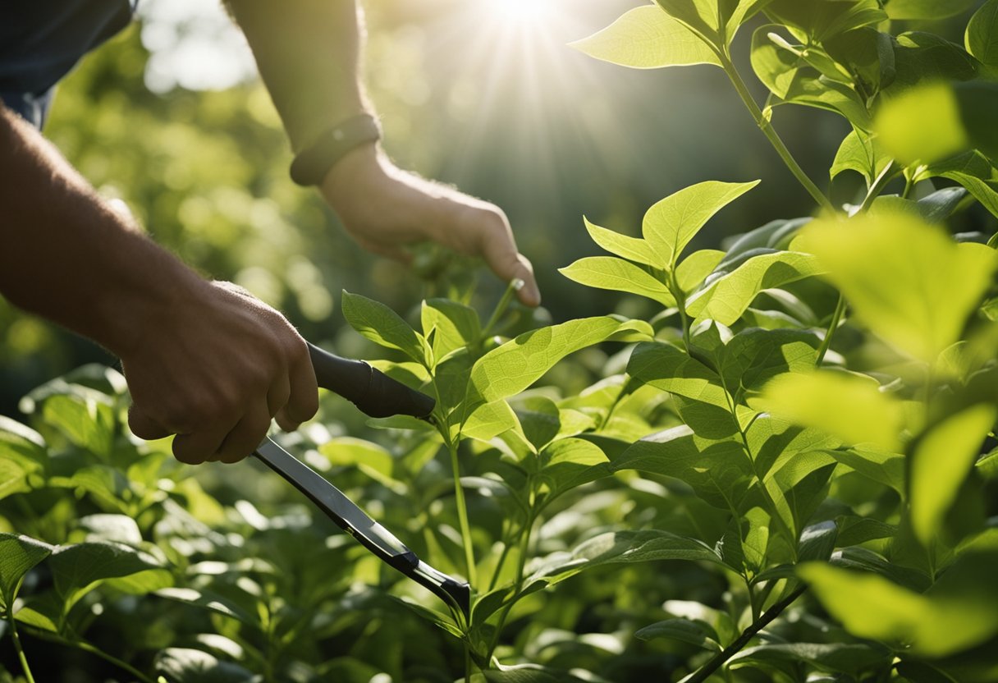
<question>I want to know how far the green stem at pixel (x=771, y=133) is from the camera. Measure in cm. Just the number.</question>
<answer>79.7</answer>
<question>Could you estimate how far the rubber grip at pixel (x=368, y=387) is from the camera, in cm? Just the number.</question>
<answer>85.3</answer>
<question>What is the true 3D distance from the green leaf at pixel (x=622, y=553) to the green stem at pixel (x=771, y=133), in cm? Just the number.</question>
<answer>27.8</answer>
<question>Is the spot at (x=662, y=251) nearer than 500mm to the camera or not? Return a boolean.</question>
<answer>false</answer>
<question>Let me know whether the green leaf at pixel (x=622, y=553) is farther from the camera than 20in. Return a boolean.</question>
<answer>true</answer>
